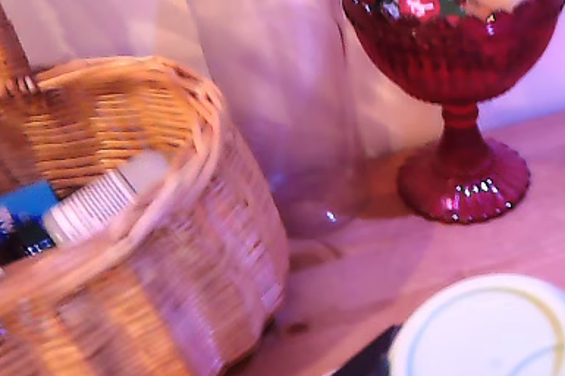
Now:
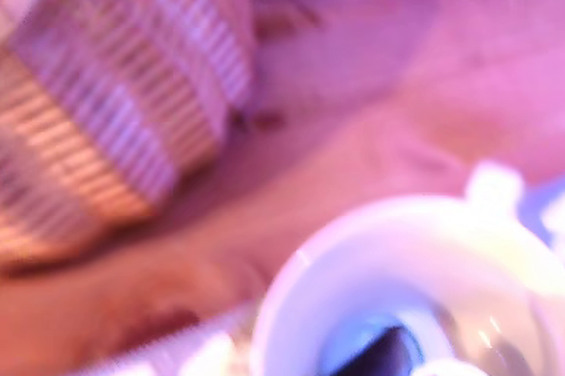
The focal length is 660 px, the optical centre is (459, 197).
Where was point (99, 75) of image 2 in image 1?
[179, 285]
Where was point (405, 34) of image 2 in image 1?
[404, 259]
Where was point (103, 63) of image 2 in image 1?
[183, 277]
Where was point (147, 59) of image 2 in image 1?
[212, 276]
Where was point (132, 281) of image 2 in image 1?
out of view
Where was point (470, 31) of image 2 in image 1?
[454, 255]
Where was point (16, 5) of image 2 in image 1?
[135, 234]
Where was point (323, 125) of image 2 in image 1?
[337, 329]
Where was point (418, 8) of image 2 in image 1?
[415, 240]
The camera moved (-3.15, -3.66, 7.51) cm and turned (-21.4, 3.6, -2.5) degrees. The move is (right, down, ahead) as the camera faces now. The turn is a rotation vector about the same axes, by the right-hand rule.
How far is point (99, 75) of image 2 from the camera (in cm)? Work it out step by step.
Match in image 1: (179, 285)
Lens distortion: small
Without the rotation = (179, 285) rotated by (21.4, -3.6, 2.5) degrees = (122, 19)
Shift in y = 19 - 75 = -56 px
Pixels from centre = 19 - 197 = -178 px
Depth = (focal length * move down - pixels from centre * move ahead) / shift = (660 * (-3.66) - (-178) * 7.51) / (-56) = (-2415.6 - (-1336.78)) / (-56) = -1078.82 / (-56) = 19.3 cm
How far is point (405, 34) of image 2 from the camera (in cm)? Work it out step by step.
Match in image 1: (404, 259)
Lens distortion: small
Without the rotation = (404, 259) rotated by (21.4, -3.6, 2.5) degrees = (361, 3)
Shift in x = 361 - 405 = -44 px
Pixels from centre = 361 - 459 = -98 px
Depth = (focal length * move right - pixels from centre * move ahead) / shift = (660 * (-3.15) - (-98) * 7.51) / (-44) = (-2079 - (-735.98)) / (-44) = -1343.02 / (-44) = 30.5 cm
